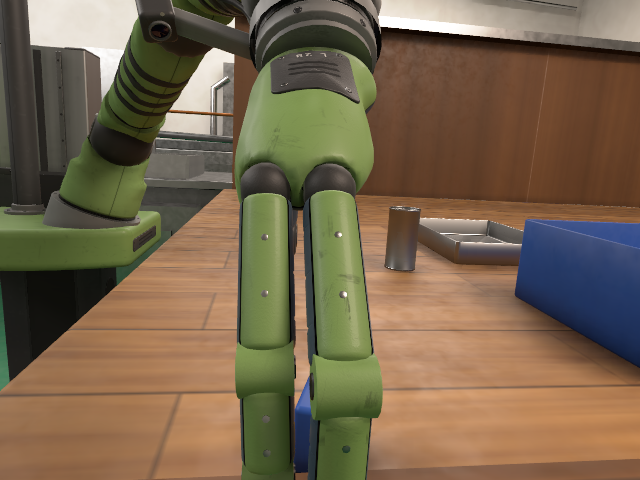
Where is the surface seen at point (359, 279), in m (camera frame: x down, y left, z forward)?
(0.011, -0.011, 0.119)

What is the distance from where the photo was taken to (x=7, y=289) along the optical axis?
42.45 inches

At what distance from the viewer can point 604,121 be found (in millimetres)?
2606

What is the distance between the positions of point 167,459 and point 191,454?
0.016m

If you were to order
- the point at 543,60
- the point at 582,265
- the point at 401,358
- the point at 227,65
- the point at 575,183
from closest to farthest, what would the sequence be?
the point at 401,358 → the point at 582,265 → the point at 543,60 → the point at 575,183 → the point at 227,65

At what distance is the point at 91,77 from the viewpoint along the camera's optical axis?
40.93 inches

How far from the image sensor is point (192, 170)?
3187 millimetres

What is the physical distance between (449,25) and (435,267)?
190.5 cm

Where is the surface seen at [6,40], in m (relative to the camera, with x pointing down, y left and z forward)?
(-0.406, 0.638, 0.878)

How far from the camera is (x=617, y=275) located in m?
0.507

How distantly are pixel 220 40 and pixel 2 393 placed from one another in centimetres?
34.8

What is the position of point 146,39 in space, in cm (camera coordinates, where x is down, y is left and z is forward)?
(-10.6, 9.2, 22.9)

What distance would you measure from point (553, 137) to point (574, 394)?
8.446ft

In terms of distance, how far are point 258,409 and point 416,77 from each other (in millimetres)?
2552

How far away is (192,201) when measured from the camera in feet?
9.688

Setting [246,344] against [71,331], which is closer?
[246,344]

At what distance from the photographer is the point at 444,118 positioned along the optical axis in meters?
2.482

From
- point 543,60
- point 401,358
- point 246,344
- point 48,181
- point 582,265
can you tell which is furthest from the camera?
point 543,60

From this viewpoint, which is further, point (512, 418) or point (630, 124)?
point (630, 124)

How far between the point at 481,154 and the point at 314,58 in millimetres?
2594

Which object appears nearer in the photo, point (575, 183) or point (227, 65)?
point (575, 183)

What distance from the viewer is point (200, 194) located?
2.950 meters

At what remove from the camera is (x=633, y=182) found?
106.70 inches
